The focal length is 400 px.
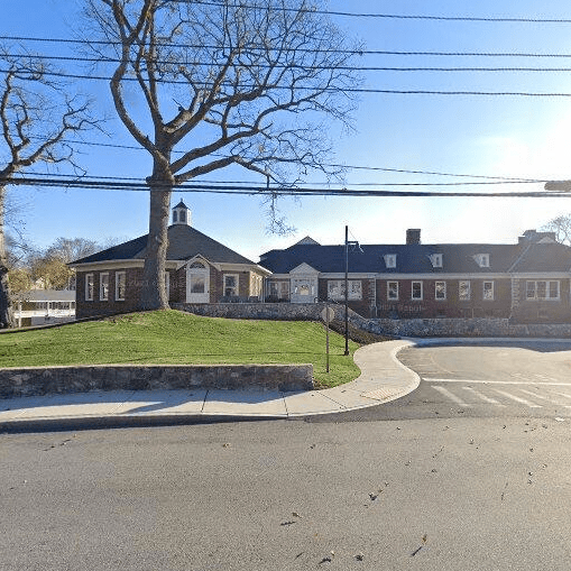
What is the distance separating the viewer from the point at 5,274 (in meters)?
25.9

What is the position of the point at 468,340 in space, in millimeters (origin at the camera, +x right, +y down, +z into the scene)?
(12285, 3712, 26054)

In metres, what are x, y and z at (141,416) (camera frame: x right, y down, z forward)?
(-2.70, 2.49, 7.72)

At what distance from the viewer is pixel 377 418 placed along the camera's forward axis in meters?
7.73

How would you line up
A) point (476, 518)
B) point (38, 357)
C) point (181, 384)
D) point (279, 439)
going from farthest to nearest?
point (38, 357) > point (181, 384) > point (279, 439) > point (476, 518)

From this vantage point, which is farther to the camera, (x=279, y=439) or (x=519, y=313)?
(x=519, y=313)

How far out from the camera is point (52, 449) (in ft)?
20.6

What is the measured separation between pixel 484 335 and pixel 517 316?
6567 millimetres

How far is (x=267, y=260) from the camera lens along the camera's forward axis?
40.3 meters

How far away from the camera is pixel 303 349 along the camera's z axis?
52.7 feet

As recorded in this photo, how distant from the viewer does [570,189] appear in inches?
379

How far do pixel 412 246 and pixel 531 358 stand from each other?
23.2 metres

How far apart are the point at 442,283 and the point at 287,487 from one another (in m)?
34.5

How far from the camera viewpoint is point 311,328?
73.2 ft

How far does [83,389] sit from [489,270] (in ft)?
115

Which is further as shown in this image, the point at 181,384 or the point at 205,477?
the point at 181,384

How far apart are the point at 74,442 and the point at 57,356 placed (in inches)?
234

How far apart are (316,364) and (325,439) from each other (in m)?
6.52

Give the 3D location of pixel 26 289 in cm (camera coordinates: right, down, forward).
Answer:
(-2999, 63, 4901)

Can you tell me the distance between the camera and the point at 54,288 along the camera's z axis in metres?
77.2

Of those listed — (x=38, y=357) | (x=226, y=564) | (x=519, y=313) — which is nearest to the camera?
(x=226, y=564)

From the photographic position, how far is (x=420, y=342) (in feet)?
81.5

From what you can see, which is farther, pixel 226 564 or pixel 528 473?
pixel 528 473
